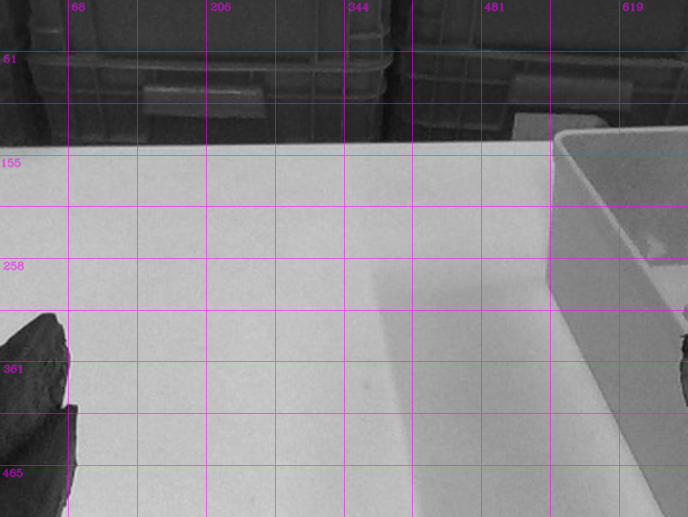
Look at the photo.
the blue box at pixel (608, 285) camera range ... 39.0 cm
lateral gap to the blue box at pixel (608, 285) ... Right 13.5 cm
